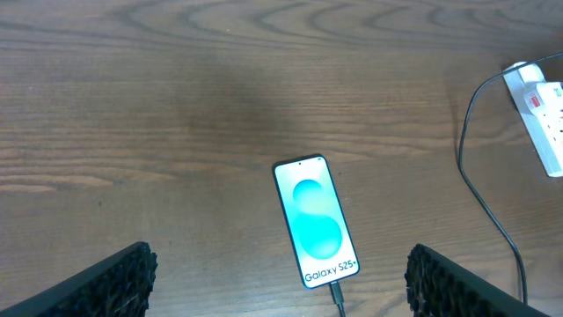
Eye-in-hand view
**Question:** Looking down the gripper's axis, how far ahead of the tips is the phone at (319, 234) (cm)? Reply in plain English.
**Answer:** The forward offset of the phone at (319, 234) from the gripper's fingertips along the gripper's axis is 21.1 cm.

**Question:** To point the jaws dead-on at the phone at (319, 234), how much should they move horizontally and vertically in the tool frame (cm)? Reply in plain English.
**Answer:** In the gripper's frame, pointing the fingers straight at the phone at (319, 234) calls for a shift of 4.6 cm right and 17.2 cm down.

